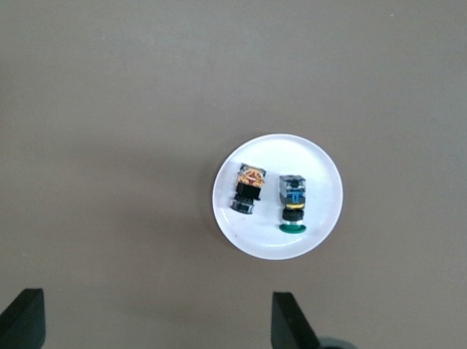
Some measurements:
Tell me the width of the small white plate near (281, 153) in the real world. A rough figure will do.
188 mm
